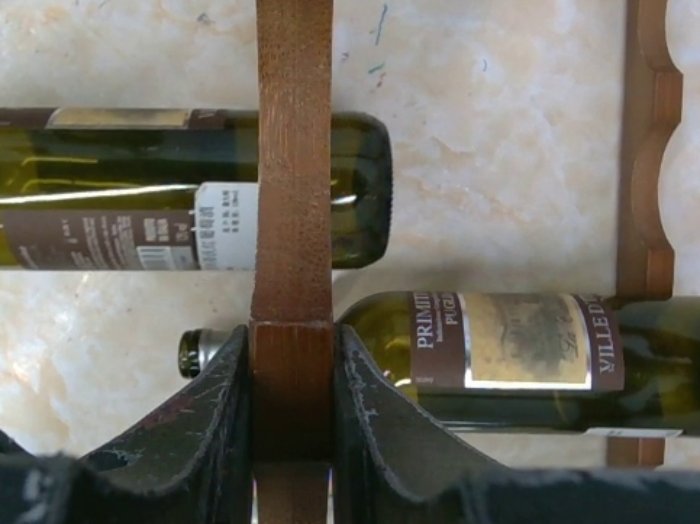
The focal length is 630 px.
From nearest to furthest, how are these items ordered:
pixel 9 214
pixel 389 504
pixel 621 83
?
pixel 389 504, pixel 9 214, pixel 621 83

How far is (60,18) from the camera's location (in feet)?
1.138

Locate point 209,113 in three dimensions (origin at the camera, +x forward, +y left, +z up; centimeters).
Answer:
(26.6, 6.1, 6.4)

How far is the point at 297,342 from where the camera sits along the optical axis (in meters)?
0.116

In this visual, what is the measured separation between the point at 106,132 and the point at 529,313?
216mm

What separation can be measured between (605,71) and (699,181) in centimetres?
9.1

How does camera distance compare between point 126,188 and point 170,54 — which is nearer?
point 126,188

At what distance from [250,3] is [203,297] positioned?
174 mm

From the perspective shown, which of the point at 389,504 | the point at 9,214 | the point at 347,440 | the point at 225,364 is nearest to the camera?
the point at 389,504

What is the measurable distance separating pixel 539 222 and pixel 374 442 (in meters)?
0.329

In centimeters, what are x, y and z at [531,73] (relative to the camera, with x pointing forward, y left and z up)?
(37.9, -10.8, 11.3)

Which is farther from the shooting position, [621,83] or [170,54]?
[621,83]

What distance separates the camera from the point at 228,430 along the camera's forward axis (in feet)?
0.281

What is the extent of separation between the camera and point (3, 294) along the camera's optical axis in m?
0.357

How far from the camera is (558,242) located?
0.390 meters

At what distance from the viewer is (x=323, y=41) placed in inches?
4.84

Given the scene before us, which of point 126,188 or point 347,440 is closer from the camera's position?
point 347,440

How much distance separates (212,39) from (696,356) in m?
0.307

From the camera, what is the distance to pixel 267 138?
5.04 inches

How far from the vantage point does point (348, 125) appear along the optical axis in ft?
0.886

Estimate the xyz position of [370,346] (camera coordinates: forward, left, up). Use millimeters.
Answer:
(314, -9, -42)

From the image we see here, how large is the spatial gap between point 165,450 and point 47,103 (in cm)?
33.4

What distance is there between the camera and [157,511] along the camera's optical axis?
1.69 inches
